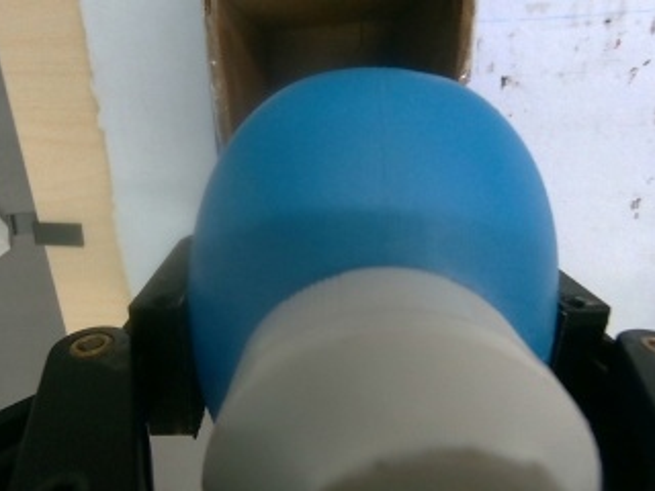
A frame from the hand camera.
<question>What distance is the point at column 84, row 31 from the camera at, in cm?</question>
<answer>The point at column 84, row 31 sits about 32 cm away.</answer>
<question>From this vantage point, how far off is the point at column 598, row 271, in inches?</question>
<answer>The point at column 598, row 271 sits about 15 in away.</answer>
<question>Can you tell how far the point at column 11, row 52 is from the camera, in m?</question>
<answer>Close to 0.32 m.</answer>
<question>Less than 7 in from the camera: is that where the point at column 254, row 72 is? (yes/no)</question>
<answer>no</answer>
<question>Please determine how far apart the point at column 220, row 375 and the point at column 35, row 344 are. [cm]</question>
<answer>Looks like 131 cm.</answer>
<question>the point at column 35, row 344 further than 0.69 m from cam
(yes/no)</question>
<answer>yes</answer>
